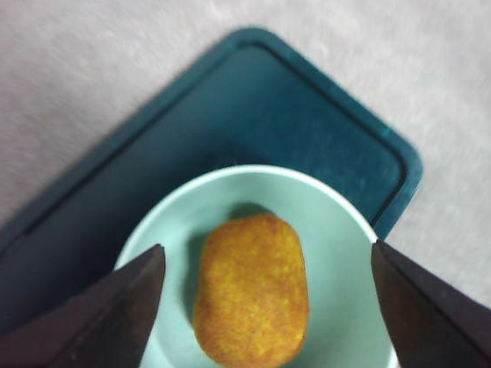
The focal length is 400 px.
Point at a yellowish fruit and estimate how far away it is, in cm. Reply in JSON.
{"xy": [252, 290], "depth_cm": 18.4}
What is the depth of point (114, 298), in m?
0.090
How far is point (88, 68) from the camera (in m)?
0.253
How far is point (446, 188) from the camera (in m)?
0.270
